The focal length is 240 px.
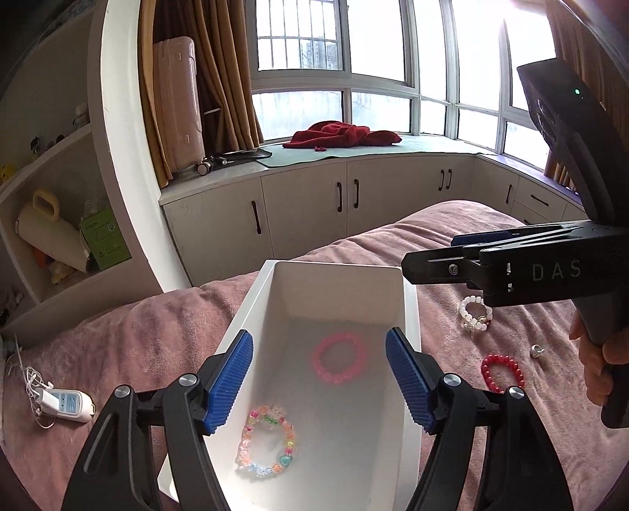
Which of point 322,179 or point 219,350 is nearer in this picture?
point 219,350

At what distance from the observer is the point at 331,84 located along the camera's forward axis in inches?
46.62

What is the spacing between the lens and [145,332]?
0.320 metres

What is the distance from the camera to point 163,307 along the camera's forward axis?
368 millimetres

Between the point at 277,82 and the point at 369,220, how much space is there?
3.155 ft

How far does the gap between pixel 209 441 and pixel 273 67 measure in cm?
156.1

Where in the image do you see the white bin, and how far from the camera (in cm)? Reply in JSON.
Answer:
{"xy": [252, 307], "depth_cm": 24.9}

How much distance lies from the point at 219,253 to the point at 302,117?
1026mm

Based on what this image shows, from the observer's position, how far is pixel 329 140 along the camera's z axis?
1.049 meters

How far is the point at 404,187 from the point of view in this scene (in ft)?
3.587

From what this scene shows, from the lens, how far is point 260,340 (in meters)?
0.267

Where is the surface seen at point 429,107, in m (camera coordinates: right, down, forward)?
(1.000, -1.460, 1.611)

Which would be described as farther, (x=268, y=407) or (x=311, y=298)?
(x=311, y=298)

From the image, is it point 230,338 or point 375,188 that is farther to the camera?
point 375,188

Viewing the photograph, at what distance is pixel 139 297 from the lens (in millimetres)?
441

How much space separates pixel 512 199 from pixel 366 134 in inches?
39.11

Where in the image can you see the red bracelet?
(502, 372)

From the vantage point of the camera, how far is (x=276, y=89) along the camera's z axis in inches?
42.69

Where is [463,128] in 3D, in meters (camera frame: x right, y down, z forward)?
(1.404, -1.373, 1.696)
